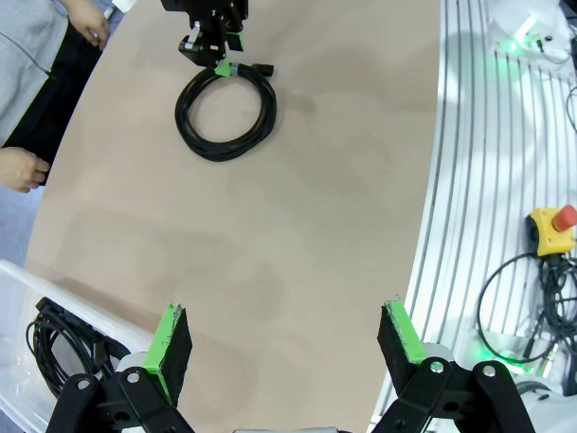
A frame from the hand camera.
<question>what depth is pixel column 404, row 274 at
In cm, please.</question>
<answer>40.0 cm.</answer>
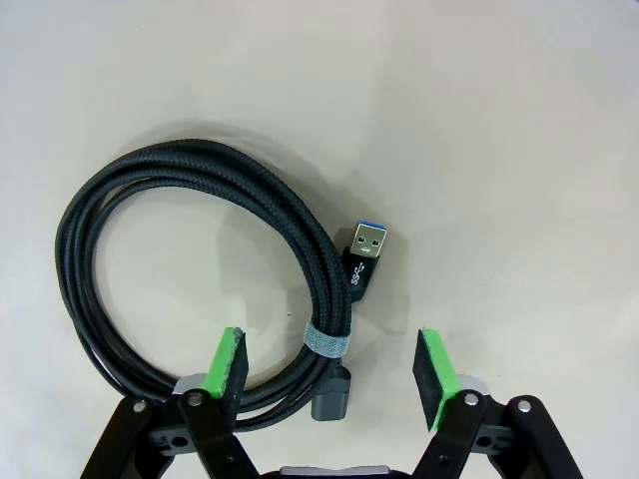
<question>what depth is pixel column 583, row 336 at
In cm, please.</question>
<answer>15.6 cm.</answer>
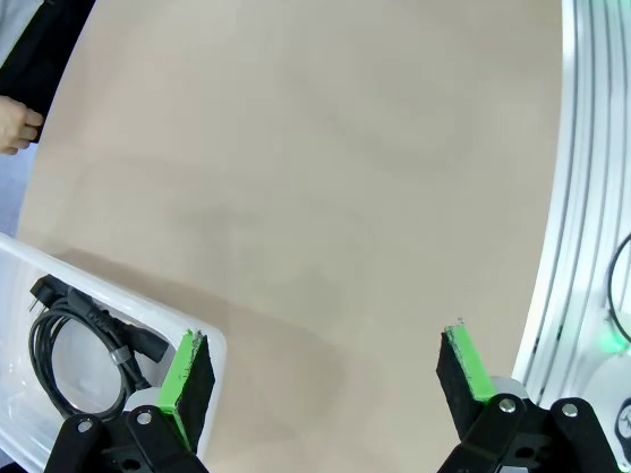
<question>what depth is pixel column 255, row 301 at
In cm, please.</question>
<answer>37.9 cm.</answer>
